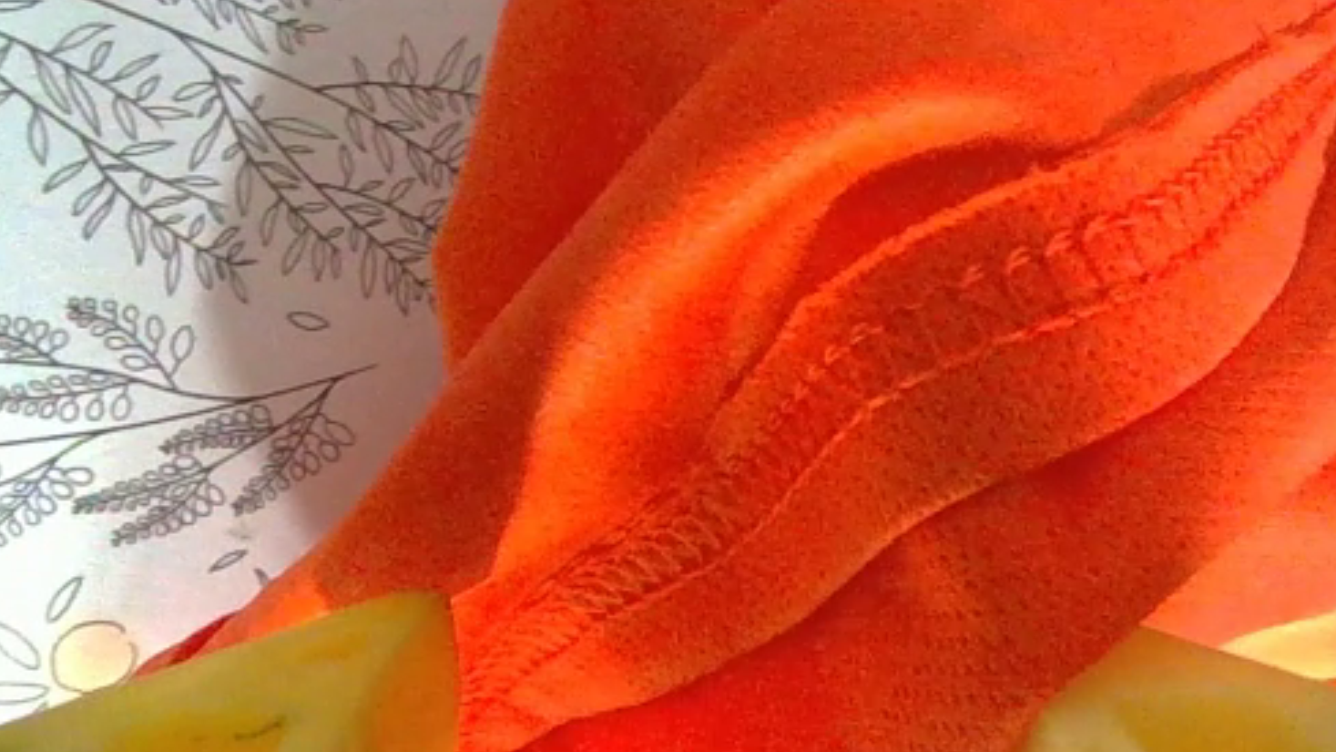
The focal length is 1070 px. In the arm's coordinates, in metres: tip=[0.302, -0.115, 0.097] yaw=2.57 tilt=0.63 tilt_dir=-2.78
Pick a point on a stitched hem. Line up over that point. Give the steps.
Stitched hem: at (973, 310)
Going straight down, the gripper lands at: (696, 636)
Offset right in the image ≈ 0.018 m
Offset up in the image ≈ 0.029 m
Image right, in the arm's axes = (cos(yaw), sin(yaw)) = (cos(2.57), sin(2.57)) = (-0.841, 0.541)
Image up, in the arm's axes = (-sin(yaw), cos(yaw)) = (-0.541, -0.841)
Move = offset right · image right + offset up · image up = 0.018 · (-0.841, 0.541) + 0.029 · (-0.541, -0.841) = (-0.031, -0.015) m
New position = tip + move = (0.302, -0.115) + (-0.031, -0.015) = (0.271, -0.130) m
Length of the move = √((-0.031)² + (-0.015)²) = 0.034 m
Lined up before the move (within 0.02 m)? 0.034 ≥ 0.02, so no
